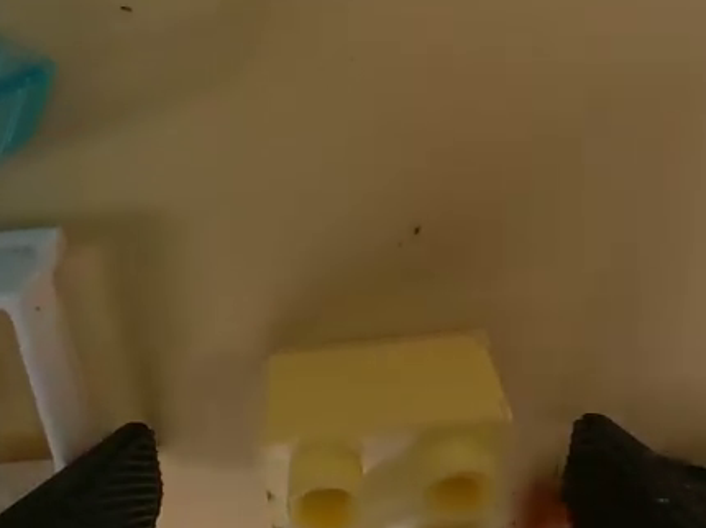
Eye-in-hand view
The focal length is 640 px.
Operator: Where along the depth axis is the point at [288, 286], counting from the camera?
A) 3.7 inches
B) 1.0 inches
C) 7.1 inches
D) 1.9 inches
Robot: A
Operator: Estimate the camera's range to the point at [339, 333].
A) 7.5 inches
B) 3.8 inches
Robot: B
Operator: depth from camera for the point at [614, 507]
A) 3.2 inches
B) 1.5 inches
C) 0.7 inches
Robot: A
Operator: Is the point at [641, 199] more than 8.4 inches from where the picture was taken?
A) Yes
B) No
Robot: B
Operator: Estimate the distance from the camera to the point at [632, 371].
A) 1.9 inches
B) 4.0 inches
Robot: B
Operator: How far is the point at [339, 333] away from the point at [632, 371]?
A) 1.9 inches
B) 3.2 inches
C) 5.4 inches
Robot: A
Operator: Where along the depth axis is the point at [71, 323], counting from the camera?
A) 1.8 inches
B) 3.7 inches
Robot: B
